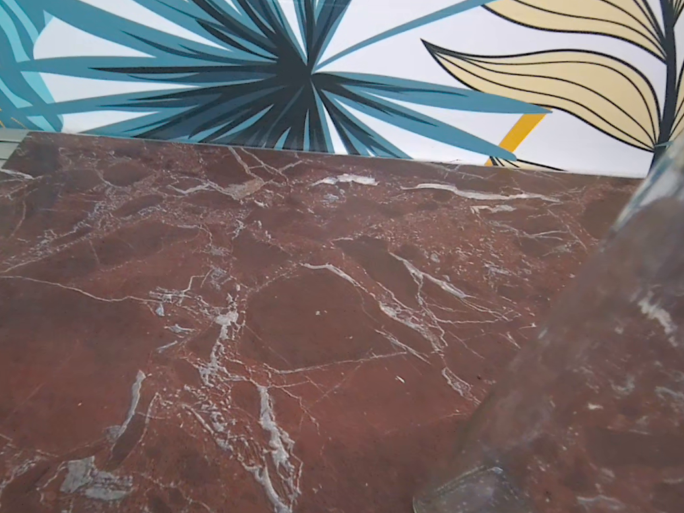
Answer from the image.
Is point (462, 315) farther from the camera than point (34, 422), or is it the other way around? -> Point (462, 315).
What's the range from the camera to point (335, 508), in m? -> 0.191 m.
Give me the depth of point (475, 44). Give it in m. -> 0.426 m.
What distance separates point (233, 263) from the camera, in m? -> 0.289 m.
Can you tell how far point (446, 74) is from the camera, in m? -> 0.436 m.
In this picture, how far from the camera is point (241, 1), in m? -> 0.370 m.
